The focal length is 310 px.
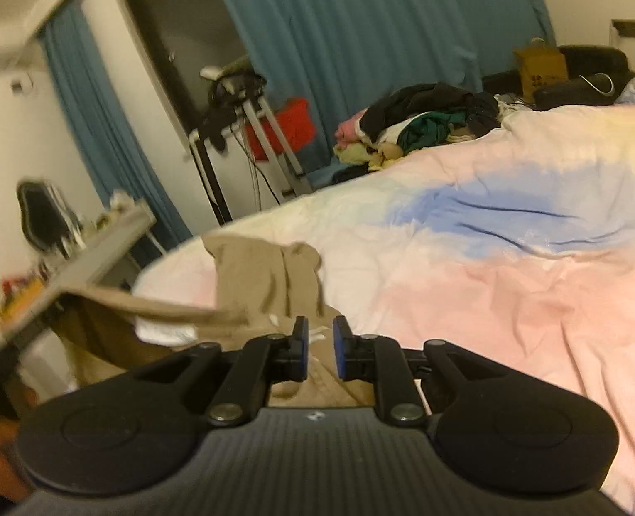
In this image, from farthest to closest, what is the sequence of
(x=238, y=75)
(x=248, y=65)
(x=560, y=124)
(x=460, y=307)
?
(x=248, y=65) → (x=238, y=75) → (x=560, y=124) → (x=460, y=307)

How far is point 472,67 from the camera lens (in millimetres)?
1247

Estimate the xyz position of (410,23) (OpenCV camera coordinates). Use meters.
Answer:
(0.481, -1.207, 1.205)

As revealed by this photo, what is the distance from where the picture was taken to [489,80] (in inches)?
50.40

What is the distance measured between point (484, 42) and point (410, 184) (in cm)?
139.9

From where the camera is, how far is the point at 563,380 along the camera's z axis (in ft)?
0.57

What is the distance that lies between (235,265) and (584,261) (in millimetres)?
481

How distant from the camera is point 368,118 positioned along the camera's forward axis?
118.6 centimetres

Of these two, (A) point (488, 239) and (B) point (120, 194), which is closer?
(A) point (488, 239)

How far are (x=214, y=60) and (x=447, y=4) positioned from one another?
1.40 metres

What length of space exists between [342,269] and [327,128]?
1332 mm

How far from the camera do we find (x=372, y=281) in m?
0.40

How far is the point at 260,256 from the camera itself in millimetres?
465

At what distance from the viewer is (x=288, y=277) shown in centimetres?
42.8

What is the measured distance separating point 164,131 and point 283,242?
161.4cm

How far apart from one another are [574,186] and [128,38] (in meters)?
2.30

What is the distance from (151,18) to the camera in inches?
53.58

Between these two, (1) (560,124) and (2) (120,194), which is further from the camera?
(2) (120,194)

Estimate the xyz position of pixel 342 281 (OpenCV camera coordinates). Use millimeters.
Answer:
(34, 32, 417)

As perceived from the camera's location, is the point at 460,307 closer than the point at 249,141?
Yes

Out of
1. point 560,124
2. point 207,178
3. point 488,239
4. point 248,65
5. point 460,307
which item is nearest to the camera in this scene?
point 460,307

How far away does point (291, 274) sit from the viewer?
433mm

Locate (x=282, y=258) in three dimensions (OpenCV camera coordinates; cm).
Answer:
(-5.2, 0.0, 45.8)
